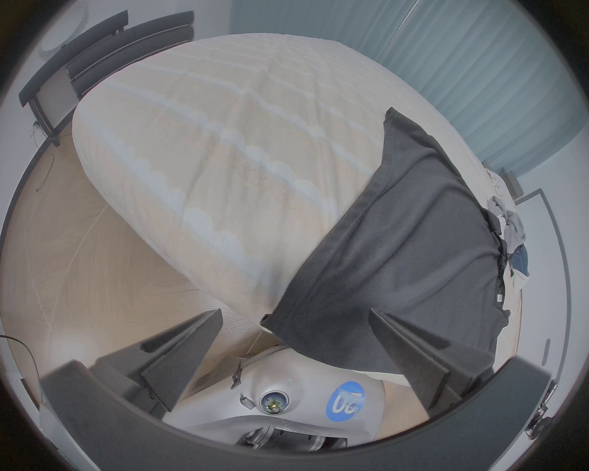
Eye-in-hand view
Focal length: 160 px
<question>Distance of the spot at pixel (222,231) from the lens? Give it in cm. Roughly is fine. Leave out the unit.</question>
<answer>11</answer>
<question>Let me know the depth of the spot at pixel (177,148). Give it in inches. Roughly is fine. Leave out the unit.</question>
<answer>4</answer>
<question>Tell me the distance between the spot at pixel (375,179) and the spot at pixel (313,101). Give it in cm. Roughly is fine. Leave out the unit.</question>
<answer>15</answer>
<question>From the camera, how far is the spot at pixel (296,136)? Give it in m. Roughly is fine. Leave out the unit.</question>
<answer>0.15</answer>
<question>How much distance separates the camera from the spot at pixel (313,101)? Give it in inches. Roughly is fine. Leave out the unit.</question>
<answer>7</answer>
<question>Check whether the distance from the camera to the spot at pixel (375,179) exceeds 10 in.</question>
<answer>no</answer>
